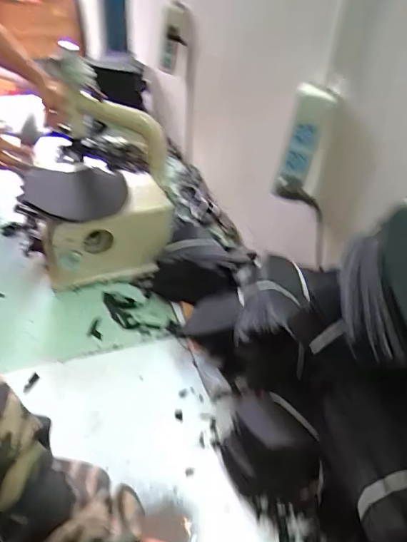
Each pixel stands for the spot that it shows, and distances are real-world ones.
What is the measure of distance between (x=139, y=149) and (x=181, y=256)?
312 mm

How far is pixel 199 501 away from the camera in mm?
506

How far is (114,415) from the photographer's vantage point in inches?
23.01

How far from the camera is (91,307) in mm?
734

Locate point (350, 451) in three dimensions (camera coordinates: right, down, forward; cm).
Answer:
(16.5, 20.4, 45.8)

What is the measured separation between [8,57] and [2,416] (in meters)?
0.995

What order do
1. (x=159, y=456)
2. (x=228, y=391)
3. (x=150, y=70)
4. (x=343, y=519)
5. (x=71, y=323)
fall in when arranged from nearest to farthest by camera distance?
(x=343, y=519)
(x=159, y=456)
(x=228, y=391)
(x=71, y=323)
(x=150, y=70)

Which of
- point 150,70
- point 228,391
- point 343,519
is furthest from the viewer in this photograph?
point 150,70

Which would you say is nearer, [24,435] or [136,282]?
[24,435]

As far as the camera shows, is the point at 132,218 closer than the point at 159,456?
No

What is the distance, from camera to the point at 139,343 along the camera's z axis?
685mm

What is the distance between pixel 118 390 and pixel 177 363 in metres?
0.099

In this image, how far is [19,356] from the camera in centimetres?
64.7

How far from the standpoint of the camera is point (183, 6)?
876 mm

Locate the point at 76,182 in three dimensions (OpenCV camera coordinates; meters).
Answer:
(-0.245, -0.170, 0.781)

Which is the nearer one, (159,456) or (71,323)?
(159,456)

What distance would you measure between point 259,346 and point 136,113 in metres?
0.529

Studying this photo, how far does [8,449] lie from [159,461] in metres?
0.236

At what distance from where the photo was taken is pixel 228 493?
0.513 meters

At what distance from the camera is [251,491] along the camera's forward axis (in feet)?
1.693

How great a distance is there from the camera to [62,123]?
2.733 ft

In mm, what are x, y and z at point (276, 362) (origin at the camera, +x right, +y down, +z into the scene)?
(95, 119, 526)
